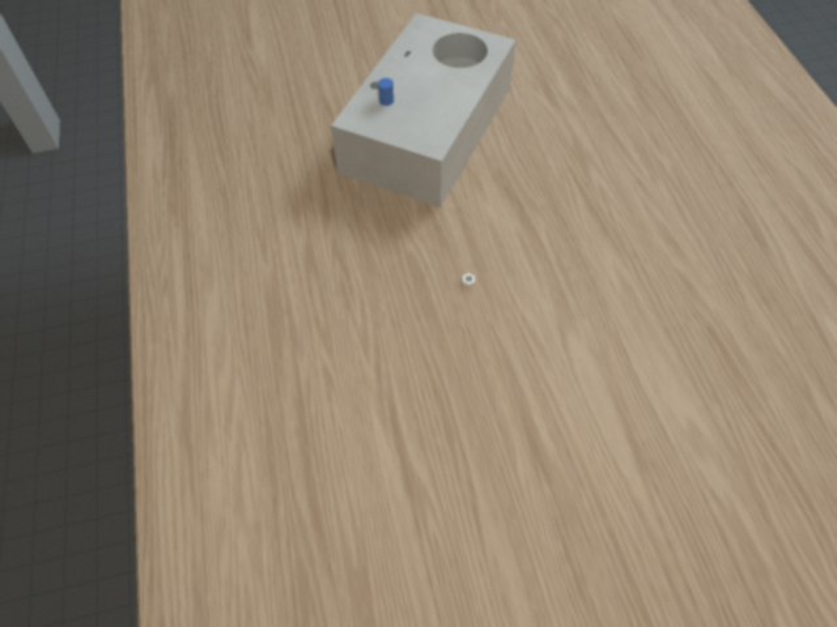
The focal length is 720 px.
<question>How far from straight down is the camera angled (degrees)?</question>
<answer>33</answer>
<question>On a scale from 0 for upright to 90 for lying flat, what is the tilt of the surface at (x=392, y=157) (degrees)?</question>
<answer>0</answer>
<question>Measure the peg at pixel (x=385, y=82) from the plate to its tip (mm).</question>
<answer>20</answer>
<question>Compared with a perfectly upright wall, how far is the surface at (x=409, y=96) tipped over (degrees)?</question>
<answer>90</answer>
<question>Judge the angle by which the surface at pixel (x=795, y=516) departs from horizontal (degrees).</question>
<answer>0</answer>
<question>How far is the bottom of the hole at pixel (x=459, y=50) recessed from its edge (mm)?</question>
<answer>27</answer>
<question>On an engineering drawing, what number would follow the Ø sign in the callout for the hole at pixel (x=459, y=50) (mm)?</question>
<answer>52</answer>
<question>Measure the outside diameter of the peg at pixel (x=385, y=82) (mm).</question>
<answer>13</answer>
